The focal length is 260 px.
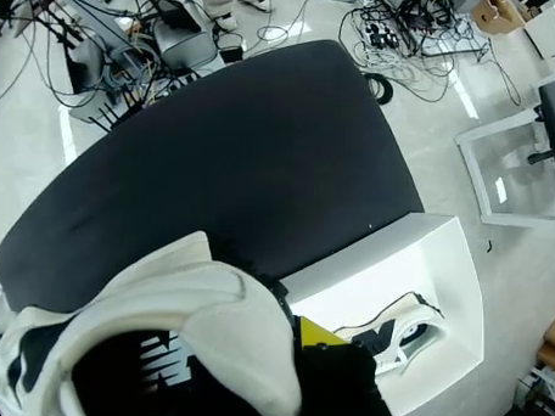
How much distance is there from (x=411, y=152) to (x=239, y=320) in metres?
1.386

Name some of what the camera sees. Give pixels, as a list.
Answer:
- shoe (155, 344)
- shoebox (421, 247)

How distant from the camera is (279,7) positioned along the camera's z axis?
1.197 metres

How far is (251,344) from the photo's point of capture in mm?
76

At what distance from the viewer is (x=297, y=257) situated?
1.420 feet

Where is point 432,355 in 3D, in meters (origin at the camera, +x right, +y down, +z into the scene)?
(0.274, 0.257, 0.335)

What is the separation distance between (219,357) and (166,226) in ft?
1.337

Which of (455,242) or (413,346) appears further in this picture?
(413,346)

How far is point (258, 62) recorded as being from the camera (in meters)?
0.435

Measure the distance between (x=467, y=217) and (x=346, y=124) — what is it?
4.217ft

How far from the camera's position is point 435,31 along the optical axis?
1.086 meters

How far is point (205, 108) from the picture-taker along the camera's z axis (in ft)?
1.422

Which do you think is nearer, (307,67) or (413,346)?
(413,346)

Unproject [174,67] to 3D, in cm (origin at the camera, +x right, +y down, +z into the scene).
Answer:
(-48.2, -66.7, 100.5)

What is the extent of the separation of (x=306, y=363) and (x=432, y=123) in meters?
1.526

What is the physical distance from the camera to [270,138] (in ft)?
1.425

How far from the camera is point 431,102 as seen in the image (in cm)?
120.9

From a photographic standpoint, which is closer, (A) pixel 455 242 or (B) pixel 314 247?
(A) pixel 455 242
